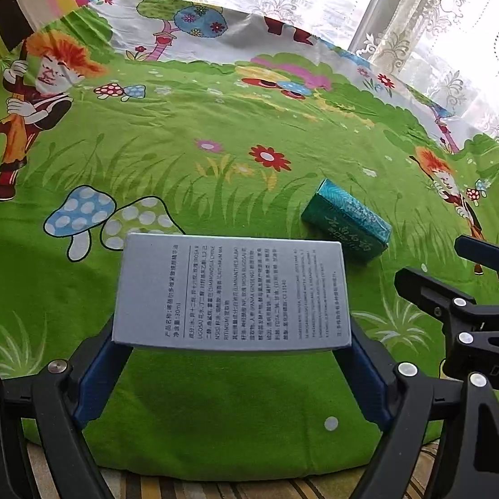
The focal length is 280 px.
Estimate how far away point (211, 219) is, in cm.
19.8
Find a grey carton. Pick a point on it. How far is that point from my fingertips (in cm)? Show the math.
Where the fingertips would meet: pixel (230, 306), depth ~ 13.1 cm
Grey carton: pixel (232, 292), depth ~ 9.3 cm
Ahead = object depth - fingertip depth = 9.3 - 13.1 = -3.8 cm
Right of the fingertips ~ 0.1 cm
Down from the fingertips ~ -1.5 cm
Distance = sqrt(ahead**2 + right**2 + down**2) = sqrt((-3.8)**2 + 0.1**2 + (-1.5)**2) = 4.1 cm
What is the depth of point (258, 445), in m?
0.12
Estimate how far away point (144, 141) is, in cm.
22.9
